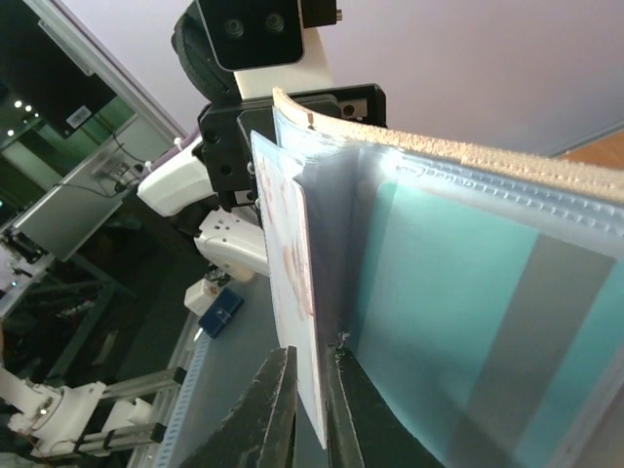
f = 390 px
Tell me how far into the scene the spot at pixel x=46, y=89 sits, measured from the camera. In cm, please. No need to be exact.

71 cm

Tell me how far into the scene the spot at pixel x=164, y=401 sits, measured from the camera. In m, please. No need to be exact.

0.78 m

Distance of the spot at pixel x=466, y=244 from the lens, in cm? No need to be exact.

7 cm

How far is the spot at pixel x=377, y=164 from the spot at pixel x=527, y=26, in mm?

627 mm

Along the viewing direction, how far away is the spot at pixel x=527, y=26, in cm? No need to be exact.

55 cm

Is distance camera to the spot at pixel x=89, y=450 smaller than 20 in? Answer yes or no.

No

